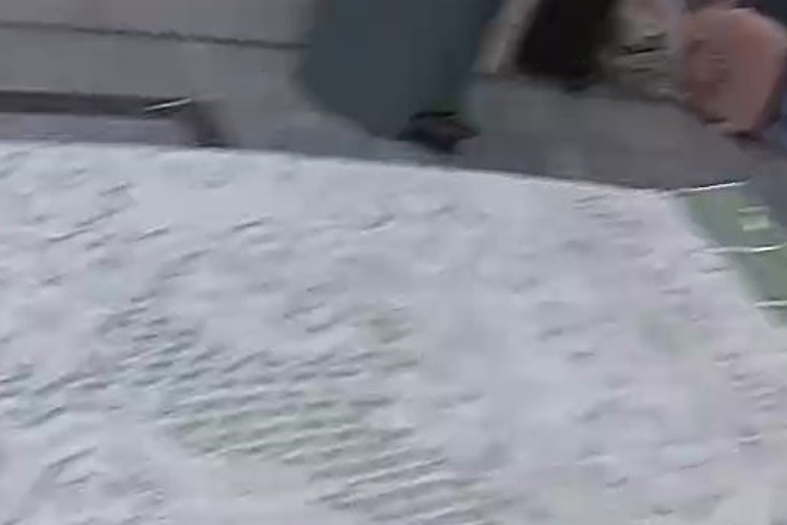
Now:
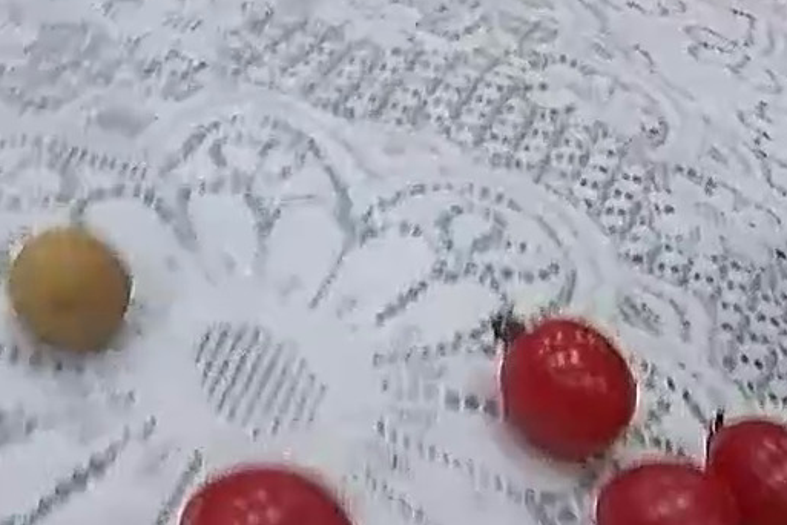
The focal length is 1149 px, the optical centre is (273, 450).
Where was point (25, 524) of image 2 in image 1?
out of view
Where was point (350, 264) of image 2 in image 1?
out of view
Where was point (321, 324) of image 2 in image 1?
out of view
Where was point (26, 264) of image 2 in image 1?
out of view
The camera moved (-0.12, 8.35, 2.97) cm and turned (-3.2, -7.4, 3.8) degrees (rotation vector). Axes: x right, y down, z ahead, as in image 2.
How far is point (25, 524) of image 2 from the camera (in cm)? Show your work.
Same point in image 1: out of view, so can't triangulate
Depth ≈ 22.2 cm
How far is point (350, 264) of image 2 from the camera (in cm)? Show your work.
Same point in image 1: out of view, so can't triangulate
Depth ≈ 29.7 cm
